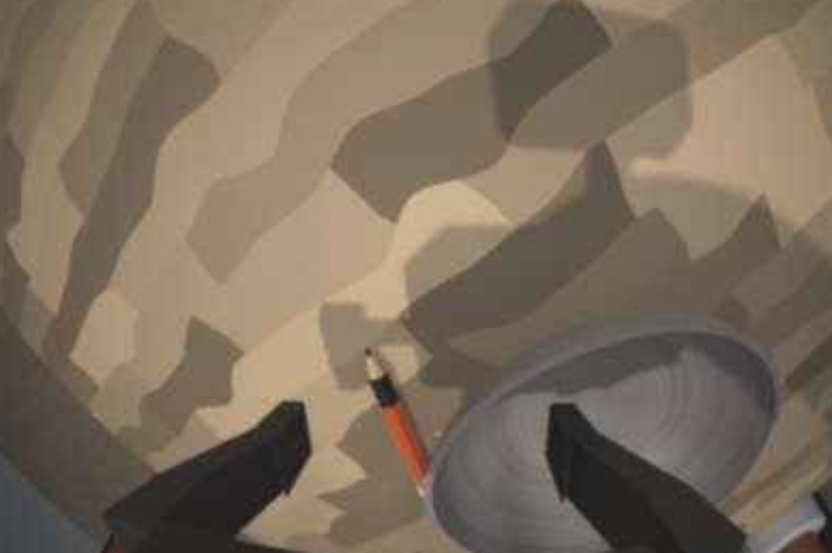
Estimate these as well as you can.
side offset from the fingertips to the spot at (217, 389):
Left: 10.4 centimetres.
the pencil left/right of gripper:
Left.
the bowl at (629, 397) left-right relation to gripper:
Right.
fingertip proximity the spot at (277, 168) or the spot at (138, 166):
The spot at (277, 168).
